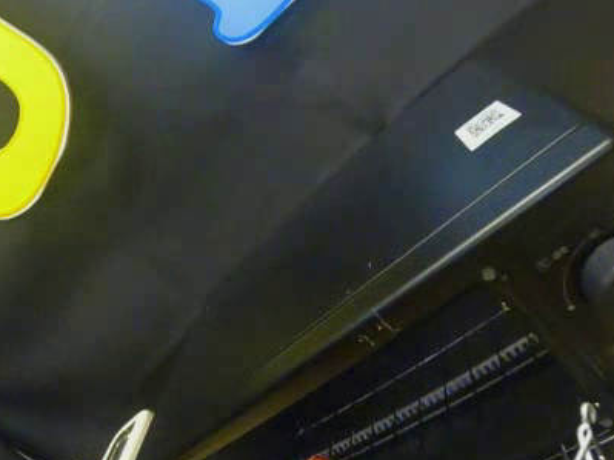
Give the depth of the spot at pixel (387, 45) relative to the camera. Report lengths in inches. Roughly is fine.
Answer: about 17 in
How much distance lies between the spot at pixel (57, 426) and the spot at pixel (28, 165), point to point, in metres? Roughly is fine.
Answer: about 0.53 m
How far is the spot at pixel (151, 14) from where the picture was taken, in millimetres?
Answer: about 458 mm
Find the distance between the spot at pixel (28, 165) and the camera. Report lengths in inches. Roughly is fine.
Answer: about 22 in
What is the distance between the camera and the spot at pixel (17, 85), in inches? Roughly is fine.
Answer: about 20 in
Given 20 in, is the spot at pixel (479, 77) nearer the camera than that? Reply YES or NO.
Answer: YES
